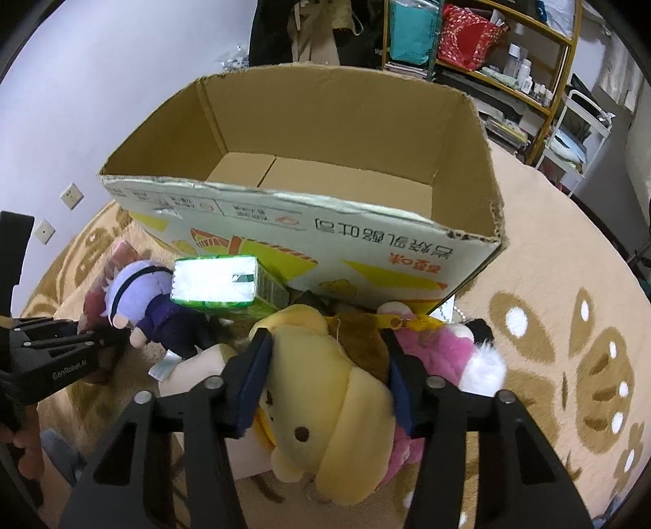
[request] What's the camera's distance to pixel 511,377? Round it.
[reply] 14 centimetres
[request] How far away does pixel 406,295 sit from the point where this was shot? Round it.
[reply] 14 centimetres
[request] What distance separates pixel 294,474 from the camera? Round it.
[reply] 8 centimetres
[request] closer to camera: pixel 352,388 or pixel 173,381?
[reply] pixel 352,388
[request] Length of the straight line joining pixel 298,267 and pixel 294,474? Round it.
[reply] 11 centimetres
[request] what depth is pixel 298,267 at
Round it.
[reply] 14 centimetres
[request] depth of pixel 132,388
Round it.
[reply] 15 centimetres
